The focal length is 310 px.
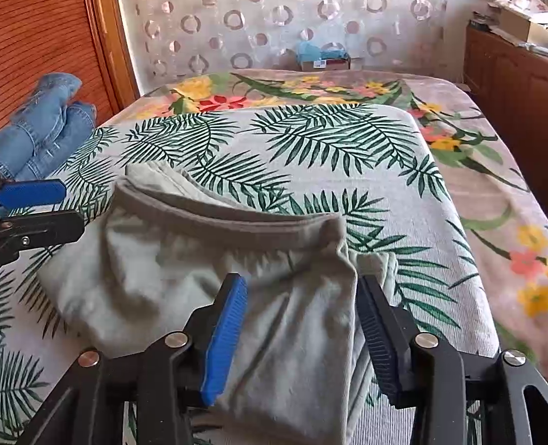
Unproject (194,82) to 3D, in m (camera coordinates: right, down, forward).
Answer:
(-0.369, -0.623, 1.251)

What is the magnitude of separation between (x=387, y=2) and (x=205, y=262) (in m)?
1.980

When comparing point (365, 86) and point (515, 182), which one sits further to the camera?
point (365, 86)

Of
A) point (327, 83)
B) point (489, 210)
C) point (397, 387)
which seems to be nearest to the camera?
point (397, 387)

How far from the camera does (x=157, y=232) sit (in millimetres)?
205

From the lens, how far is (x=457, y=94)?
1.003 metres

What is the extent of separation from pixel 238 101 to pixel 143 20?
1407 mm

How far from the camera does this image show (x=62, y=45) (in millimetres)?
840

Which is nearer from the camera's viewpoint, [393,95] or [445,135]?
[445,135]

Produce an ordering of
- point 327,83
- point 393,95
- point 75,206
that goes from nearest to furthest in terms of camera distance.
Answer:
point 75,206 < point 393,95 < point 327,83

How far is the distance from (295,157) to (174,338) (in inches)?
9.71

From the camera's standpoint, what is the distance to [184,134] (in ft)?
1.220

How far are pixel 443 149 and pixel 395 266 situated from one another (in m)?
0.700

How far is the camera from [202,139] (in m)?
0.354

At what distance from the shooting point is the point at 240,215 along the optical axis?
198 mm

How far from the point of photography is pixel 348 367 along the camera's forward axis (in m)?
0.134

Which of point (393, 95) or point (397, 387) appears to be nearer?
point (397, 387)

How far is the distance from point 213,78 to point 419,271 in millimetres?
1313

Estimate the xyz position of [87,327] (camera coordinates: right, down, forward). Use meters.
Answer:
(-0.117, 0.066, 0.159)

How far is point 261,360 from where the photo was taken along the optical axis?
14.3 centimetres

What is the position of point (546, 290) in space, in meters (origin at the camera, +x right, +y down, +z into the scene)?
(0.478, 0.132, 0.376)

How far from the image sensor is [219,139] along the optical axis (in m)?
0.348

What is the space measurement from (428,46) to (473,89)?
39.5 centimetres
